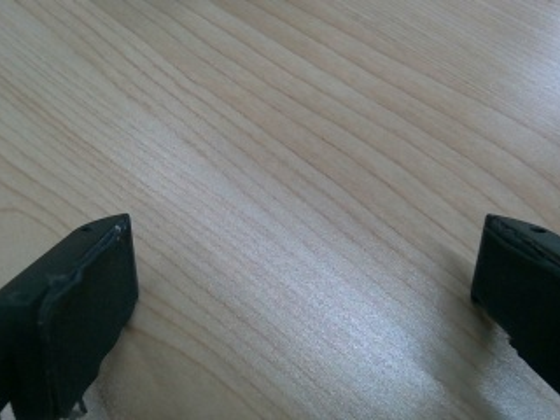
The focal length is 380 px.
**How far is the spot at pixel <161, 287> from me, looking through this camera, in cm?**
10.0cm.

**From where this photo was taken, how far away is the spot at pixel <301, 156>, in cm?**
The spot at pixel <301, 156> sits about 12.0cm away.

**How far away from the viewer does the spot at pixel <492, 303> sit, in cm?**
Depth: 8.2cm.

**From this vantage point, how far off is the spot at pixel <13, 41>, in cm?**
Somewhere near 14.3cm.

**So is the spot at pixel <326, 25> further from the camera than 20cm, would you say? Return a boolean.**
False

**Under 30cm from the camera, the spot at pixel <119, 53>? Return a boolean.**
True

